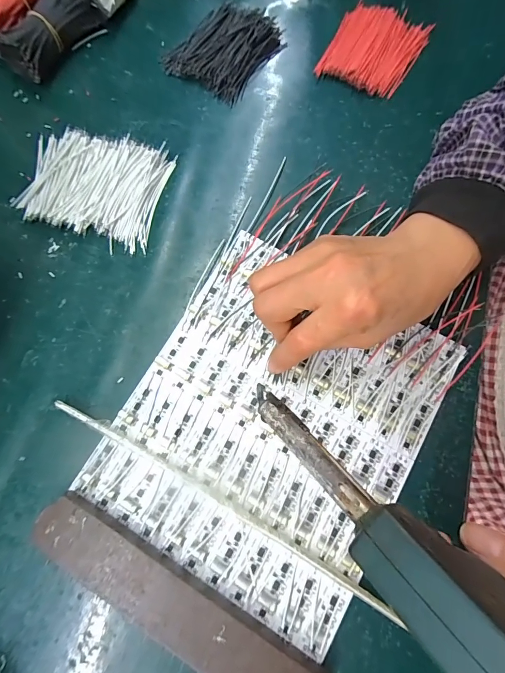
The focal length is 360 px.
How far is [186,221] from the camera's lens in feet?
0.999

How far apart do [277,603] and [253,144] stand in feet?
1.159

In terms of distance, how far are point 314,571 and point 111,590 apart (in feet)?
0.417

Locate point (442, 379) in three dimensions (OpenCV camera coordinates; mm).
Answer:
(139, 31, 264)

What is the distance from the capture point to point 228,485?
0.250 meters

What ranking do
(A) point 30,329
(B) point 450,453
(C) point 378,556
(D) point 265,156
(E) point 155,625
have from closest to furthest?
(C) point 378,556 → (E) point 155,625 → (B) point 450,453 → (A) point 30,329 → (D) point 265,156

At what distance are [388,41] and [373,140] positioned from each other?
0.335 ft

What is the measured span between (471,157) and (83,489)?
1.100ft

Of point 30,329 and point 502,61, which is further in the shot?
point 502,61

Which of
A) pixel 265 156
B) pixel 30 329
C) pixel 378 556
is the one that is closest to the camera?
pixel 378 556

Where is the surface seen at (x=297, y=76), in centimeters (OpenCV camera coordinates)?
(4.3, -24.7, 33.5)

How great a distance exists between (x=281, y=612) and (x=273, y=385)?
143 mm

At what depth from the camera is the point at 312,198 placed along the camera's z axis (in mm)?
303

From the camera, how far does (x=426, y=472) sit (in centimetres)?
25.5

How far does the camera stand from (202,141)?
1.063 ft

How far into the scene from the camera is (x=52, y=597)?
0.242m

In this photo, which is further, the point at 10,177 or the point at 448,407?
the point at 10,177

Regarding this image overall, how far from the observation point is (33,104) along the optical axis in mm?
336

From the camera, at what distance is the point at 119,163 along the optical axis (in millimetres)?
312

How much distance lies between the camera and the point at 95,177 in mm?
308

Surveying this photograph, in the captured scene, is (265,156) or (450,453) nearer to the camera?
(450,453)

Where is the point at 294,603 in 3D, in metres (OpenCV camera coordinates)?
(0.027, 0.169, 0.236)

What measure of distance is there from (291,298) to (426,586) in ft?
0.463
